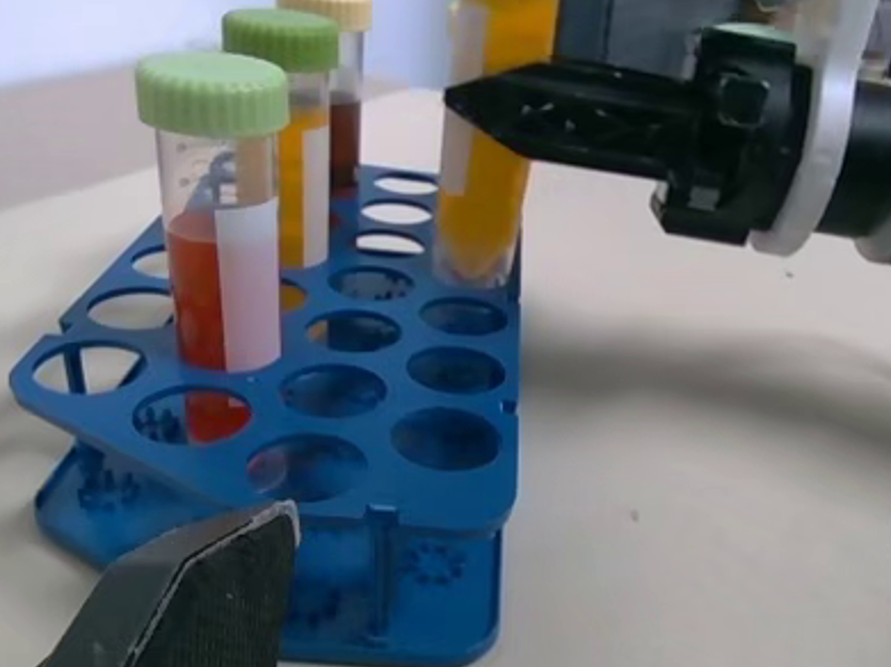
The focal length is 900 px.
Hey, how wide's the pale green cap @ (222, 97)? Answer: 3 centimeters
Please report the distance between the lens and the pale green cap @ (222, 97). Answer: 20 centimeters
